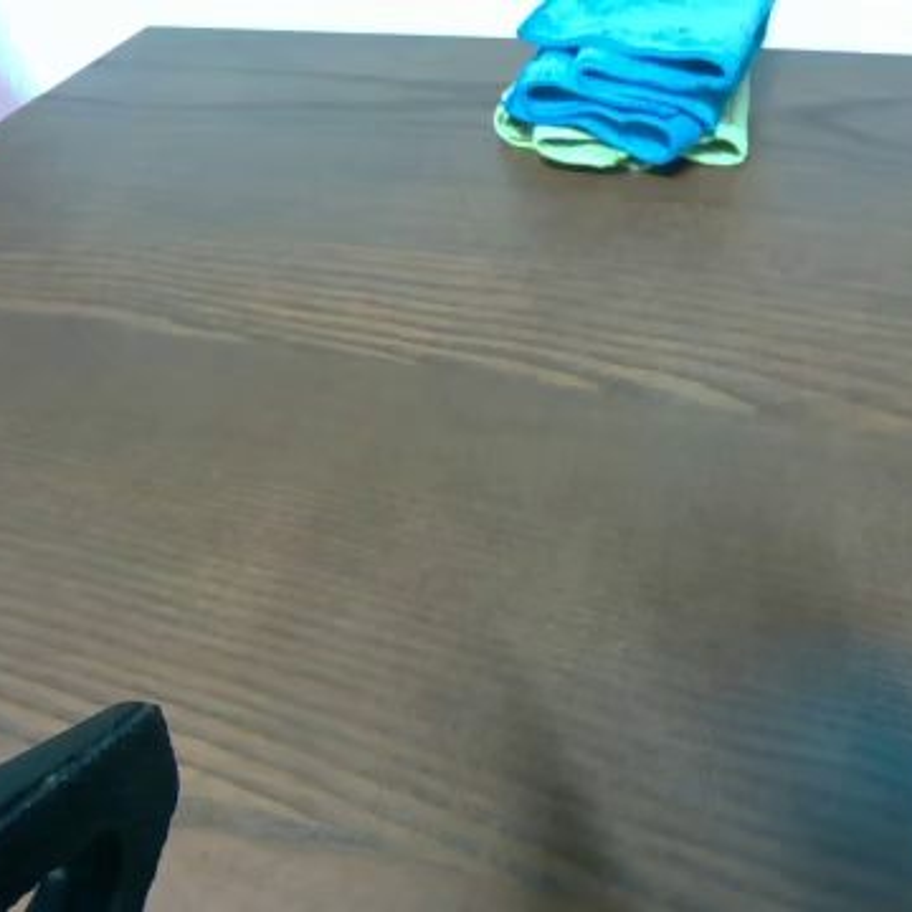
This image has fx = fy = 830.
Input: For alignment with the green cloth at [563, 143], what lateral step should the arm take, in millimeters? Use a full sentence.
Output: For the fingers to line up with the green cloth at [563, 143], the hand should shift 10 millimeters to the right.
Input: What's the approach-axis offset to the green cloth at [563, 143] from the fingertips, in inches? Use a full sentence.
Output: The remaining forward travel before the fingers are even with the green cloth at [563, 143] is 15.6 inches.
